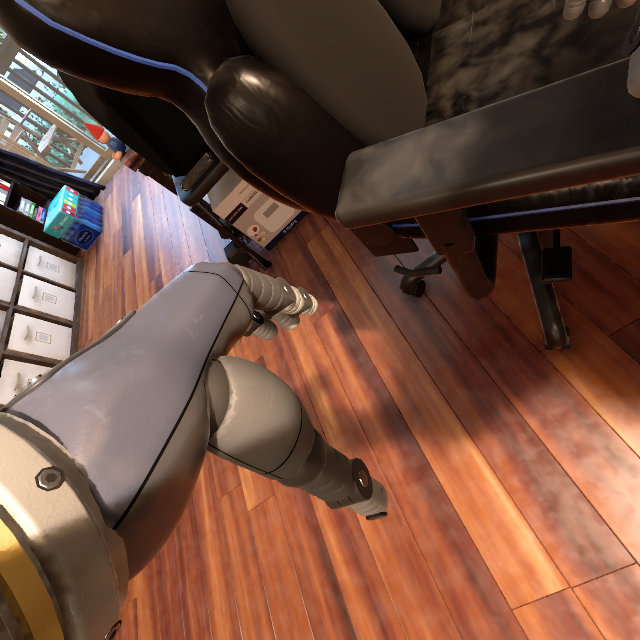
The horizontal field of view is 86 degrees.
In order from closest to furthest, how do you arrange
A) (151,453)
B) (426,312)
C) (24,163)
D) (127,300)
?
(151,453)
(426,312)
(127,300)
(24,163)

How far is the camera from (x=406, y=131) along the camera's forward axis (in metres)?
0.465

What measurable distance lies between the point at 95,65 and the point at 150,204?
2431 mm

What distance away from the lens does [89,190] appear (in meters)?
3.161

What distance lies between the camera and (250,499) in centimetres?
112.2

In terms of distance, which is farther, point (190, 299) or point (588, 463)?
point (588, 463)

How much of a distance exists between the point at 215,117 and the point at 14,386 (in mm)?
2287

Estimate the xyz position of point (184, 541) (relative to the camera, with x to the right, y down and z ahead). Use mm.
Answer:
(-486, 795, 1222)

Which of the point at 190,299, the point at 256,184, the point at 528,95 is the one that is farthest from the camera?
the point at 256,184

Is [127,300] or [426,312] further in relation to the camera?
[127,300]

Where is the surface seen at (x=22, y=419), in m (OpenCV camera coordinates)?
(-0.056, 0.019, 0.064)

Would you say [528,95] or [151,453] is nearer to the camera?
[151,453]

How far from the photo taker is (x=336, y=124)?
0.405 meters

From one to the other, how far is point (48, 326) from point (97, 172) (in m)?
1.807

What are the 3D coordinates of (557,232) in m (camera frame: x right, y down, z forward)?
(0.381, -0.140, 0.545)

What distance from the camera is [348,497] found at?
0.138 metres

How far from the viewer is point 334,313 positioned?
1.186 meters

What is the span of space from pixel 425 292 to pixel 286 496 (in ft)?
2.476

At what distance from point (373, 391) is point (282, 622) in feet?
2.201

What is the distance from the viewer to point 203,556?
1152 mm

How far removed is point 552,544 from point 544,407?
10.54 inches

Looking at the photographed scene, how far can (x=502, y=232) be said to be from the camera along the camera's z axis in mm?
474

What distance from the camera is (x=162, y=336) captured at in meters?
0.090
